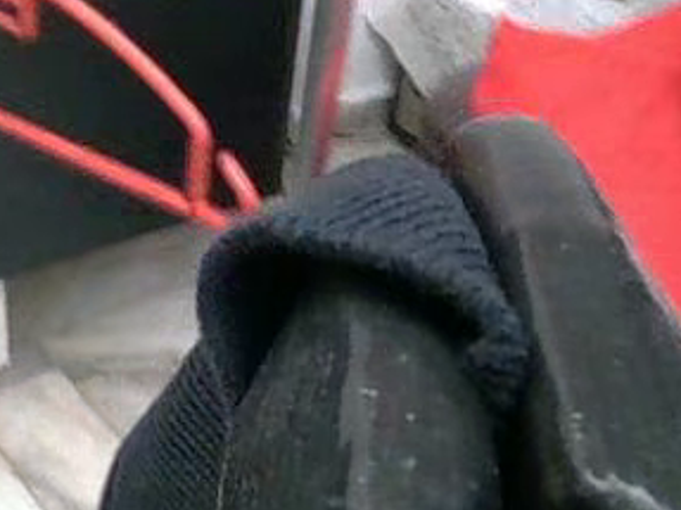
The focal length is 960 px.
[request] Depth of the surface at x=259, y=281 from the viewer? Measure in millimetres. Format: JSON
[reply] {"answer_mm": 67}
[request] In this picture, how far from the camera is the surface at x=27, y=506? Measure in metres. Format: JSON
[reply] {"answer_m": 1.095}
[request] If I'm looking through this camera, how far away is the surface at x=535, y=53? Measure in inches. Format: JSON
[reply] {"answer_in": 29.0}
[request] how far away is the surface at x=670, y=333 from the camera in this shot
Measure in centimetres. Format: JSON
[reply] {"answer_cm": 6.4}
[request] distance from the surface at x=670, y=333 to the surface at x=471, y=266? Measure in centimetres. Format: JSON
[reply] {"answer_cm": 1.4}
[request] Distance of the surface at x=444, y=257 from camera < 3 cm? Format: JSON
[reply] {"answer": false}
